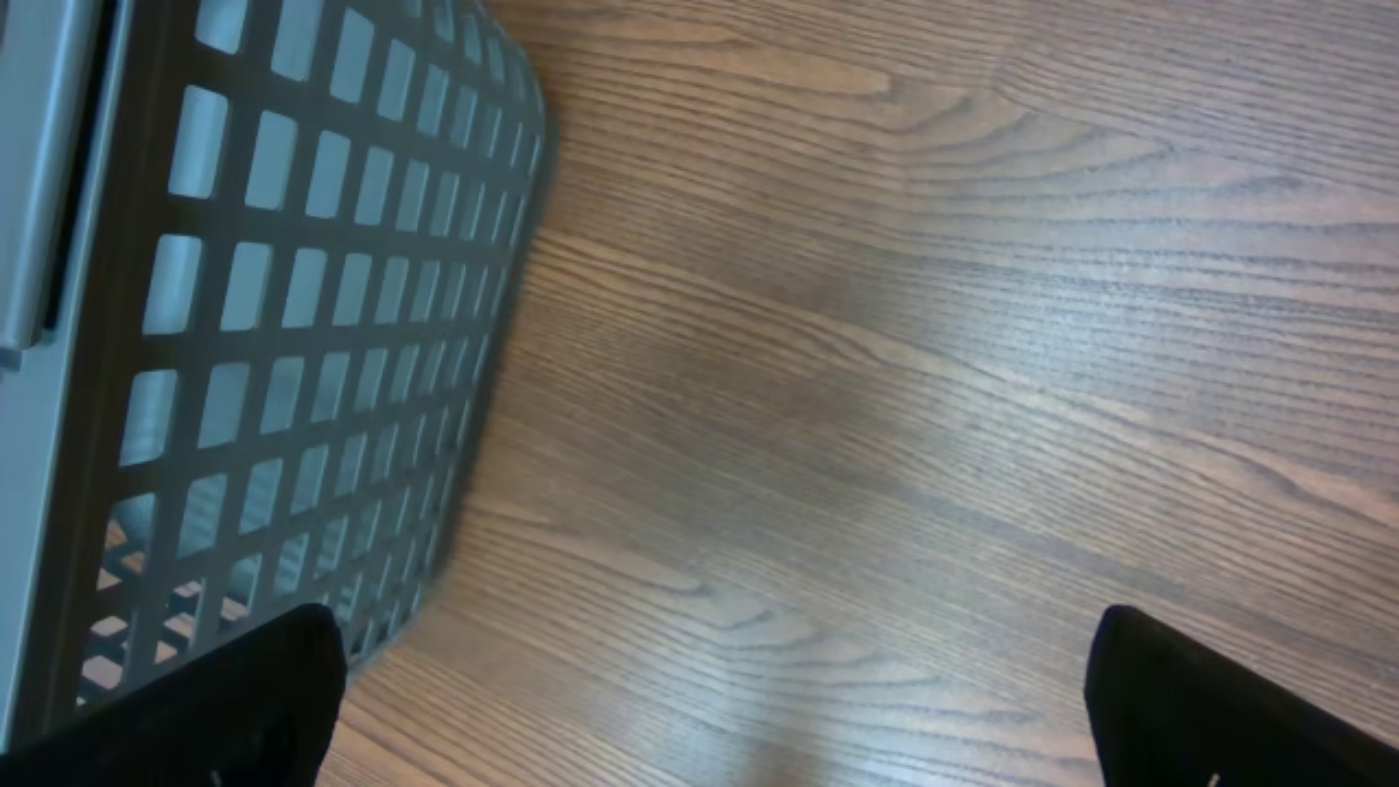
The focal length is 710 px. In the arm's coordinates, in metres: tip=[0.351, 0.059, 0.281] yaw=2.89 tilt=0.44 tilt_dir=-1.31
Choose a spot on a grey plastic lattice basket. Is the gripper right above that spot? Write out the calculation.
Grey plastic lattice basket: at (289, 145)
Spot straight below the gripper: (823, 417)
Gap right in the picture ≈ -0.137 m
Gap up in the picture ≈ 0.095 m
Picture right, in the arm's axes = (cos(yaw), sin(yaw)) = (cos(2.89), sin(2.89)) = (-0.969, 0.249)
Picture up, in the arm's axes = (-sin(yaw), cos(yaw)) = (-0.249, -0.969)
Move = gap right × picture right + gap up × picture up = -0.137 × (-0.969, 0.249) + 0.095 × (-0.249, -0.969) = (0.109, -0.126) m
Target = tip + move = (0.351, 0.059) + (0.109, -0.126) = (0.460, -0.067) m
Length of the move = √(0.109² + (-0.126)²) = 0.167 m
Lined up (within 0.02 m)? 0.167 ≥ 0.02, so no
